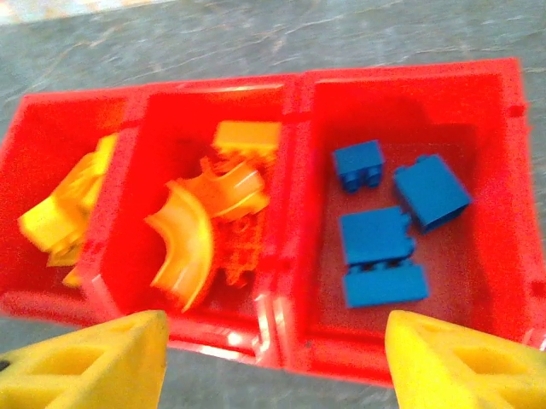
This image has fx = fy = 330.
If arms enter from the left and right edges of the photo and the nearer arm always does the grasp, should the left arm take the small blue plastic brick at column 359, row 162? no
With the camera turning leftward, would whatever is at the centre of the current view leave the shot earlier or later than the blue lego at column 401, row 283? later
